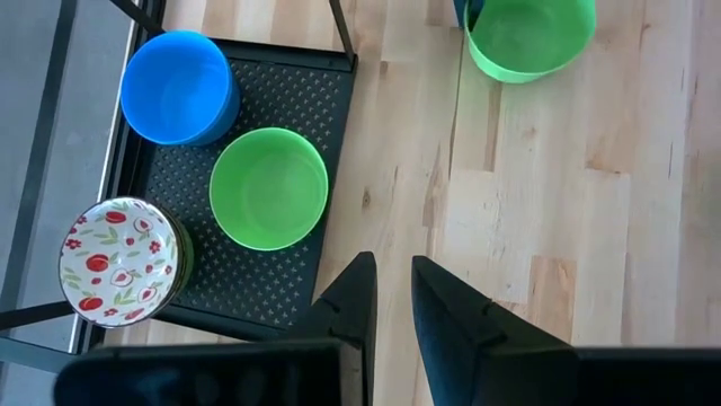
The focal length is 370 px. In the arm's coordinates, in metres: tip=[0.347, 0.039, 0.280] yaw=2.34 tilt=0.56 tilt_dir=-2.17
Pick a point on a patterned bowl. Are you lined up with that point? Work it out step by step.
Patterned bowl: at (118, 259)
Where the gripper would land: (408, 277)
Gap right in the picture ≈ -0.300 m
Gap up in the picture ≈ 0.019 m
Picture right, in the arm's axes = (cos(yaw), sin(yaw)) = (cos(2.34), sin(2.34)) = (-0.696, 0.718)
Picture up, in the arm's axes = (-sin(yaw), cos(yaw)) = (-0.718, -0.696)
Move = gap right × picture right + gap up × picture up = -0.300 × (-0.696, 0.718) + 0.019 × (-0.718, -0.696) = (0.195, -0.229) m
Goal = tip + move = (0.347, 0.039) + (0.195, -0.229) = (0.542, -0.190) m
Length of the move = √(0.195² + (-0.229)²) = 0.301 m
Lined up (within 0.02 m)? 0.301 ≥ 0.02, so no
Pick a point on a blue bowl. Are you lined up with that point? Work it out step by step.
Blue bowl: at (178, 87)
Where the gripper would land: (408, 277)
Gap right in the picture ≈ -0.251 m
Gap up in the picture ≈ 0.211 m
Picture right, in the arm's axes = (cos(yaw), sin(yaw)) = (cos(2.34), sin(2.34)) = (-0.696, 0.718)
Picture up, in the arm's axes = (-sin(yaw), cos(yaw)) = (-0.718, -0.696)
Move = gap right × picture right + gap up × picture up = -0.251 × (-0.696, 0.718) + 0.211 × (-0.718, -0.696) = (0.023, -0.327) m
Goal = tip + move = (0.347, 0.039) + (0.023, -0.327) = (0.370, -0.288) m
Length of the move = √(0.023² + (-0.327)²) = 0.328 m
Lined up (within 0.02 m)? 0.328 ≥ 0.02, so no
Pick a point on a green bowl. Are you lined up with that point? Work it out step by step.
Green bowl: at (268, 187)
Where the gripper would land: (408, 277)
Gap right in the picture ≈ -0.146 m
Gap up in the picture ≈ 0.094 m
Picture right, in the arm's axes = (cos(yaw), sin(yaw)) = (cos(2.34), sin(2.34)) = (-0.696, 0.718)
Picture up, in the arm's axes = (-sin(yaw), cos(yaw)) = (-0.718, -0.696)
Move = gap right × picture right + gap up × picture up = -0.146 × (-0.696, 0.718) + 0.094 × (-0.718, -0.696) = (0.034, -0.170) m
Goal = tip + move = (0.347, 0.039) + (0.034, -0.170) = (0.381, -0.131) m
Length of the move = √(0.034² + (-0.170)²) = 0.173 m
Lined up (within 0.02 m)? 0.173 ≥ 0.02, so no
